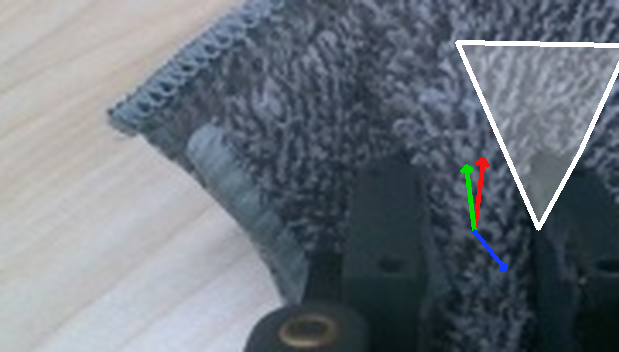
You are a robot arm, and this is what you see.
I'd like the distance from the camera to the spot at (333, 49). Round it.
12 cm

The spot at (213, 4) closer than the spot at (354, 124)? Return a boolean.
false

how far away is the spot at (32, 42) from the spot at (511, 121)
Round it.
13 cm

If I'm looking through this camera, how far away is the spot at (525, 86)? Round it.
11 cm

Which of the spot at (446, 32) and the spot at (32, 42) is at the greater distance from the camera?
the spot at (32, 42)

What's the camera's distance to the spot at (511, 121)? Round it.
10 cm

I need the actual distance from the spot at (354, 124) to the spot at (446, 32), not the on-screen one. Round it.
2 cm

